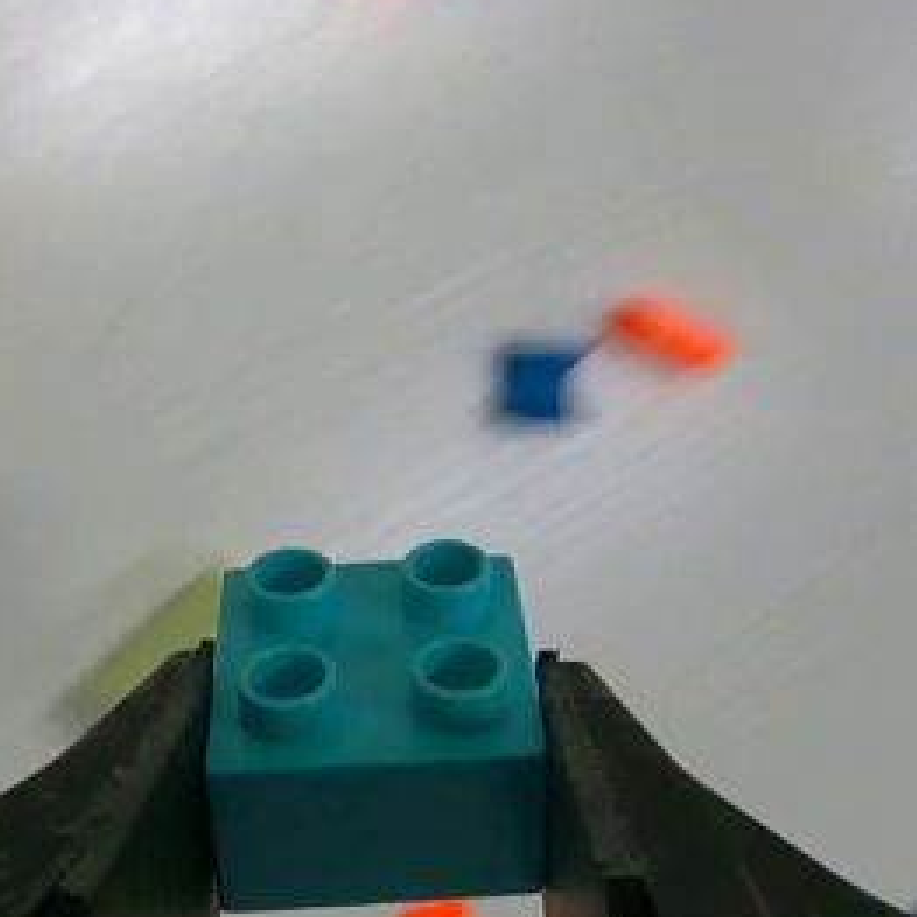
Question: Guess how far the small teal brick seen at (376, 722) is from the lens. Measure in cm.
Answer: 12.8 cm

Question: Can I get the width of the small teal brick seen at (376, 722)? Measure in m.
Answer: 0.030 m

